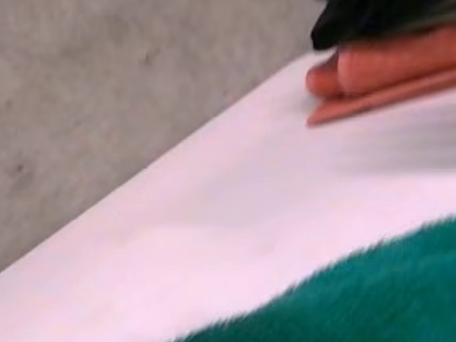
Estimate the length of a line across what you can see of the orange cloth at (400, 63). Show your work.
Actual span ≈ 4.8 cm
Opposite edges: (393, 38), (410, 98)
Span in the image = √((410 - 393)² + (98 - 38)²) = 62 px
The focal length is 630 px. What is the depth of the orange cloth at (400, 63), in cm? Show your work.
Depth = focal length · actual span / span in the image = 630 · 4.8 / 62 = 48.8 cm
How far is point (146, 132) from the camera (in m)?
0.747
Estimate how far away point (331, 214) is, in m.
0.376
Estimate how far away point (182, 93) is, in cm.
78.6
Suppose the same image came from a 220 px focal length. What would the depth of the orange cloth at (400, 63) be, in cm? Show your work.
Depth = focal length · actual span / span in the image = 220 · 4.8 / 62 = 17.0 cm
